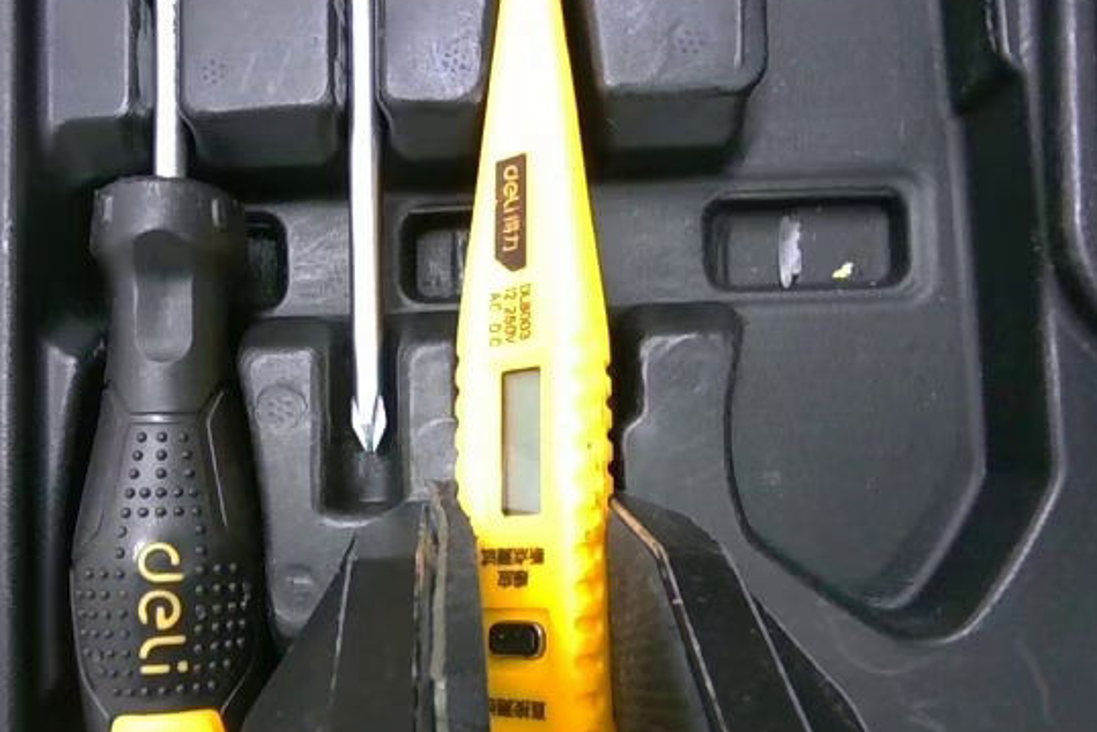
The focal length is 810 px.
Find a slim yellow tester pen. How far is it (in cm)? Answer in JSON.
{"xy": [531, 298], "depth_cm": 9.5}
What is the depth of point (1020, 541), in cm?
10.1
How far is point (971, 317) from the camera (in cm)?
10.8
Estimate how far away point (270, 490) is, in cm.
10.8
